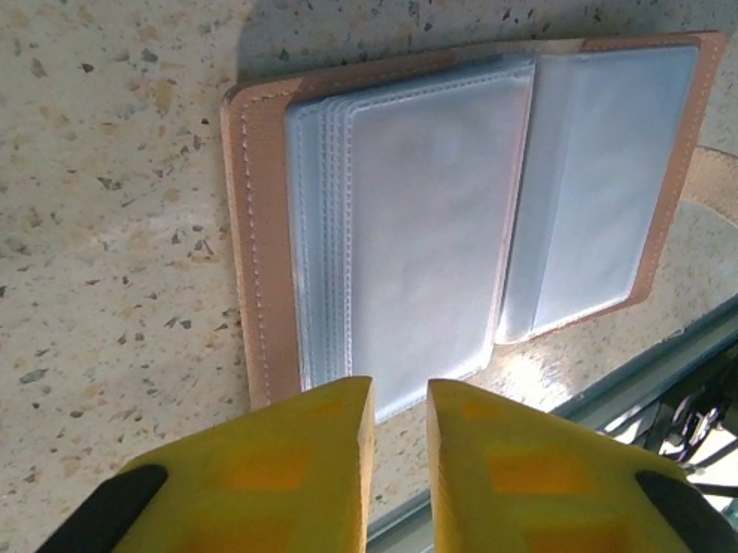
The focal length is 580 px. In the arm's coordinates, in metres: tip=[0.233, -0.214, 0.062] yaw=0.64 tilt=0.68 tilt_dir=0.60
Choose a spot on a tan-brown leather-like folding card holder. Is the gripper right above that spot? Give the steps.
Tan-brown leather-like folding card holder: pixel (261, 243)
Where the gripper would land: (265, 275)
Error right in the picture ≈ 0.000 m
Error up in the picture ≈ 0.007 m
Picture right, in the arm's axes = (cos(yaw), sin(yaw)) = (cos(0.64), sin(0.64)) = (0.802, 0.597)
Picture up, in the arm's axes = (-sin(yaw), cos(yaw)) = (-0.597, 0.802)
Move = error right · picture right + error up · picture up = 0.000 · (0.802, 0.597) + 0.007 · (-0.597, 0.802) = (-0.004, 0.006) m
Goal = tip + move = (0.233, -0.214) + (-0.004, 0.006) = (0.229, -0.208) m
Length of the move = √((-0.004)² + 0.006²) = 0.007 m
Lined up (within 0.02 m)? 0.007 < 0.02, so yes
